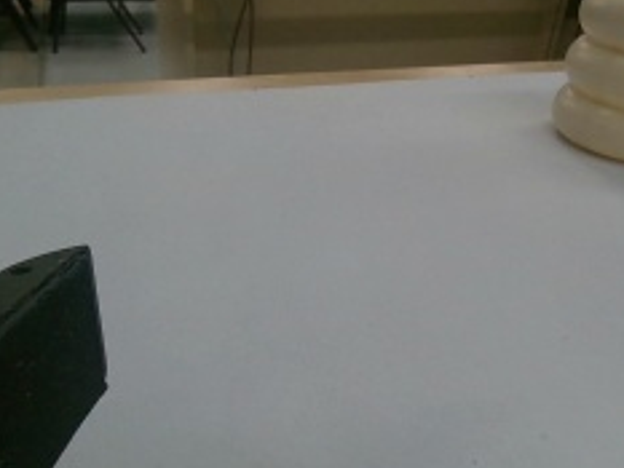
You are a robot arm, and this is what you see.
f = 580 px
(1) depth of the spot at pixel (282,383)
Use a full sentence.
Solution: Seen from the camera, the spot at pixel (282,383) lies at a depth of 18.8 centimetres.
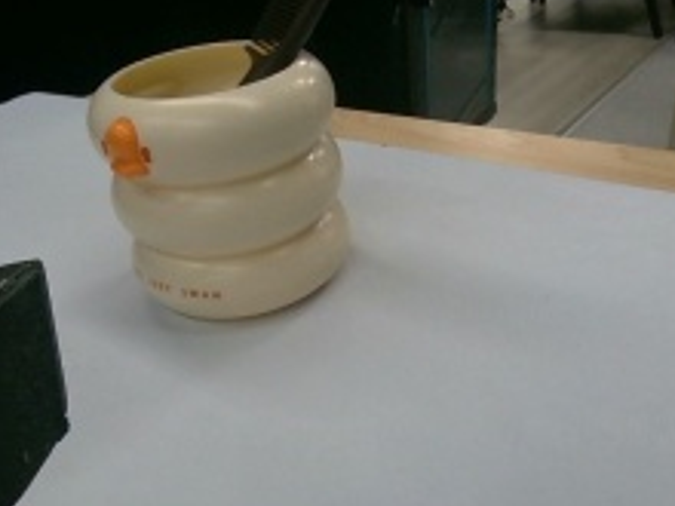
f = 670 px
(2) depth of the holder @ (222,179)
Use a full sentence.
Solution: Seen from the camera, the holder @ (222,179) lies at a depth of 25.9 centimetres.
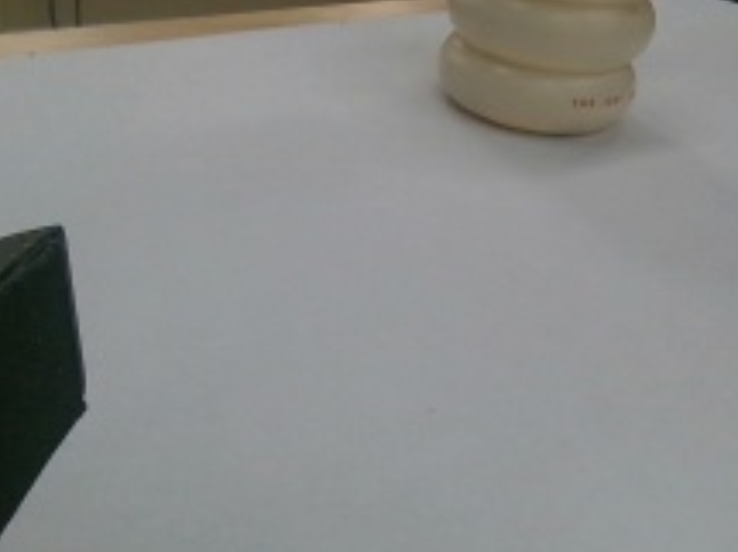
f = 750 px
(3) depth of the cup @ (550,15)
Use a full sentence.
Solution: Seen from the camera, the cup @ (550,15) lies at a depth of 33.3 centimetres.
